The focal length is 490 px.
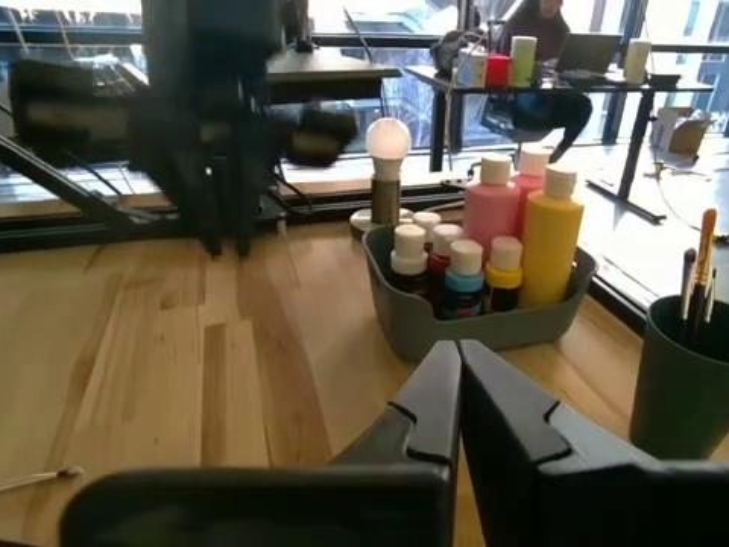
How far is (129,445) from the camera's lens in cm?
36.7

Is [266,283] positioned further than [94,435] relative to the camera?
Yes

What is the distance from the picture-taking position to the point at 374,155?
24.65 inches

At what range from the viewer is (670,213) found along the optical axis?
2946 mm

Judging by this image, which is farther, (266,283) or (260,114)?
(266,283)

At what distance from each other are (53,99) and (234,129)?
0.09 meters

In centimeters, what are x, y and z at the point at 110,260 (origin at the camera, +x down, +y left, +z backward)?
(-1.5, 30.1, -61.9)

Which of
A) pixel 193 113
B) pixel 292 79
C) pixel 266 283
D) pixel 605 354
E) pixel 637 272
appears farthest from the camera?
pixel 637 272

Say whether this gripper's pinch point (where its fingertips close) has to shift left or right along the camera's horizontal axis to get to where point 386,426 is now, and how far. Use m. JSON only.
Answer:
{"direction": "left", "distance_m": 0.019}

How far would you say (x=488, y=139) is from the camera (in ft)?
11.64

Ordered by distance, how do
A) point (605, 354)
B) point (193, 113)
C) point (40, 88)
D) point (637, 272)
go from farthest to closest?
point (637, 272), point (605, 354), point (193, 113), point (40, 88)

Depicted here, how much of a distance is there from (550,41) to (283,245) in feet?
8.23

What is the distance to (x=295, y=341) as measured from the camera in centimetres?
47.3

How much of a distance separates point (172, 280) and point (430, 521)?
1.908ft

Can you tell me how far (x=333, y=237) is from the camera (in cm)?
67.6

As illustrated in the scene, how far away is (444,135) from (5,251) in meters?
2.24

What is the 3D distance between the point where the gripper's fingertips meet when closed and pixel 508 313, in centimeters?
32.4

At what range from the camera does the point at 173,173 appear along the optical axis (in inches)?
11.17

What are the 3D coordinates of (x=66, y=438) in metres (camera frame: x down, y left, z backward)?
(0.118, 0.212, -0.374)

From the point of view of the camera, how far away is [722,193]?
3239 millimetres

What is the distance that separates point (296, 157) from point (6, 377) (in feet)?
1.04

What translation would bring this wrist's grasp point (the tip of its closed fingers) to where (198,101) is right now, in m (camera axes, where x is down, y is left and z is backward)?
(-0.114, 0.114, -0.176)

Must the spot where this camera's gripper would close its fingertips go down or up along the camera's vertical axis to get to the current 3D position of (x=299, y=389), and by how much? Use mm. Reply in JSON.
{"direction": "down", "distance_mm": 77}

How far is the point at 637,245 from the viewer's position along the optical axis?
255.7 centimetres

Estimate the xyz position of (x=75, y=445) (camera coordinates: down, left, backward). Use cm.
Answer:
(12.1, 20.2, -36.7)

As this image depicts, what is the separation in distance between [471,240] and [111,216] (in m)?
0.46

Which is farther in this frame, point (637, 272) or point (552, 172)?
point (637, 272)
